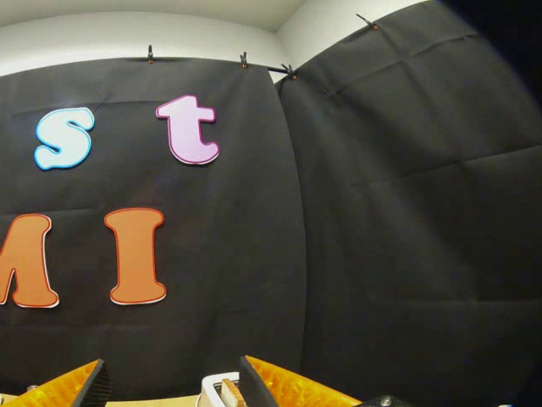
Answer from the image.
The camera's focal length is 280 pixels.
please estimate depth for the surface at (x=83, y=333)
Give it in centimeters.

54.6 cm

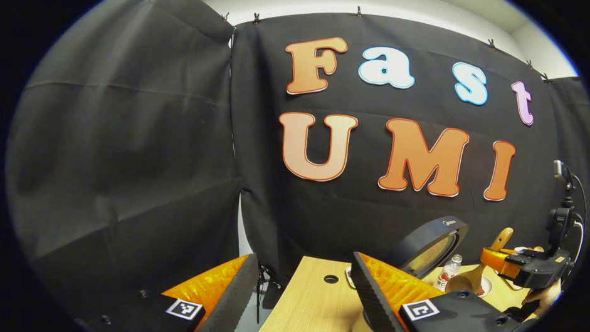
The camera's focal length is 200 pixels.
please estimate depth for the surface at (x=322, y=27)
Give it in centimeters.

74.3 cm

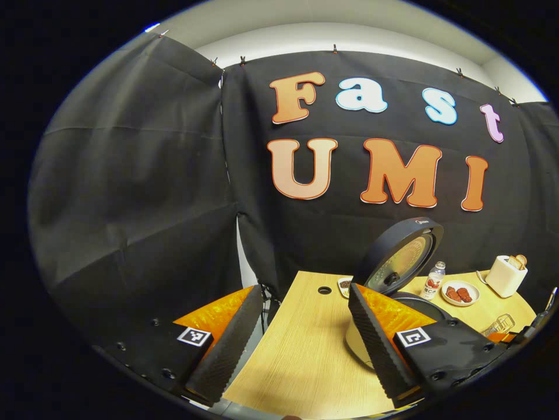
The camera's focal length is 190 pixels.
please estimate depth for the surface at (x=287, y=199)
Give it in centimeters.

91.9 cm

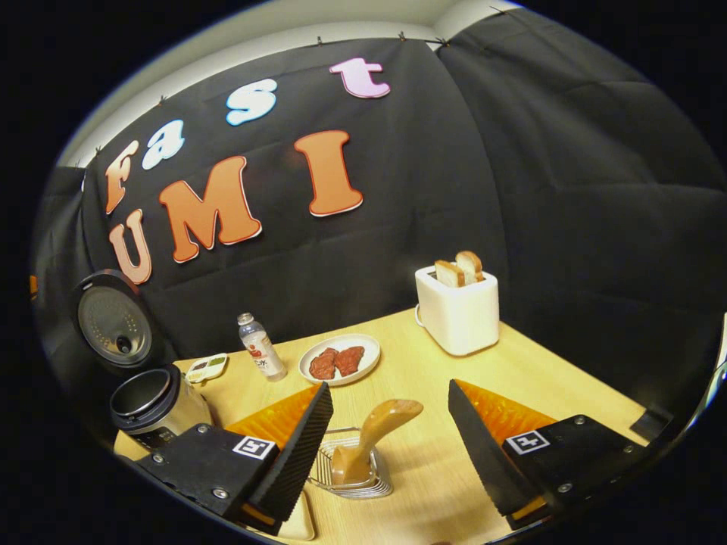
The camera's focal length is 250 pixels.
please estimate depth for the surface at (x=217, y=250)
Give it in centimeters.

68.6 cm

